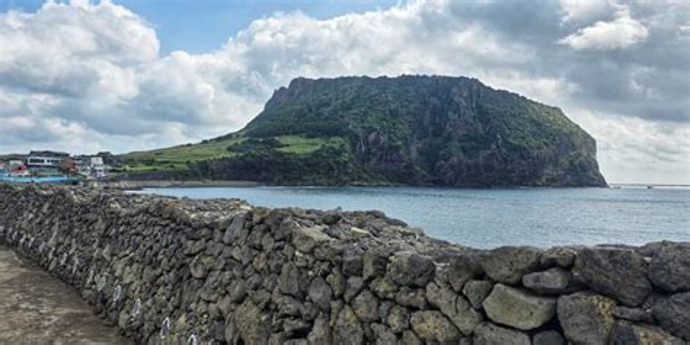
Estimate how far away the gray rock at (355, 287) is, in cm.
672.3
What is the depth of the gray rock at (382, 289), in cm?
630.9
